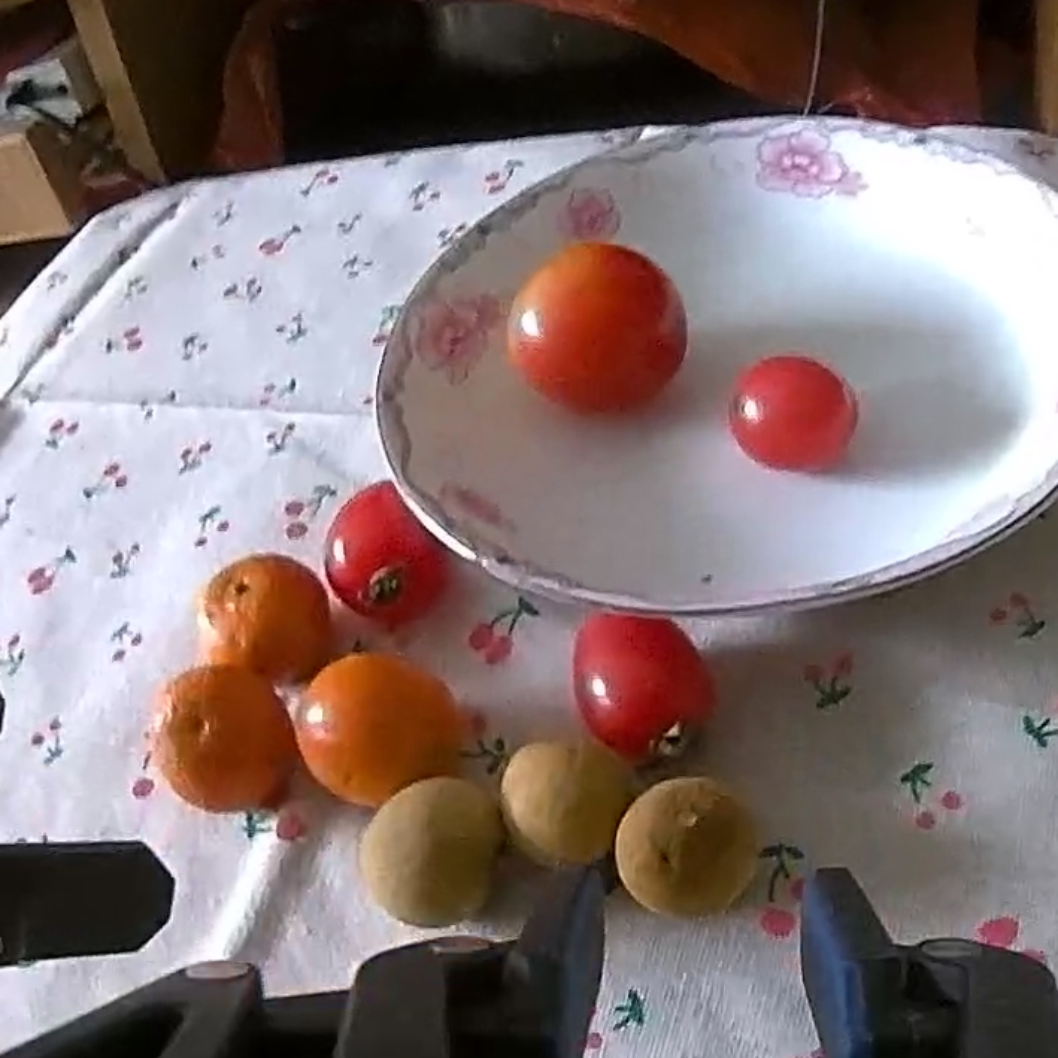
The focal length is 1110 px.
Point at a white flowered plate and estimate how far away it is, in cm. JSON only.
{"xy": [1045, 300], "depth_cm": 26.5}
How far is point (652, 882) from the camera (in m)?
0.195
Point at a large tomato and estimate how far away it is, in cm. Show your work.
Position in the image: (597, 329)
Opposite edges: (528, 277), (669, 383)
Size in pixels = √((669 - 528)² + (383 - 277)²) = 176 px
Actual size ≈ 4.3 cm
Distance = focal length × actual size / size in pixels = 1110 × 4.3 / 176 = 27.1 cm
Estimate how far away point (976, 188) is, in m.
0.284
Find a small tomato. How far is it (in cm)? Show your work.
Position in the image: (791, 414)
Opposite edges: (730, 409), (857, 418)
Size in pixels = √((857 - 730)² + (418 - 409)²) = 127 px
Actual size ≈ 2.9 cm
Distance = focal length × actual size / size in pixels = 1110 × 2.9 / 127 = 25.3 cm
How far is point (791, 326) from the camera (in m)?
0.293
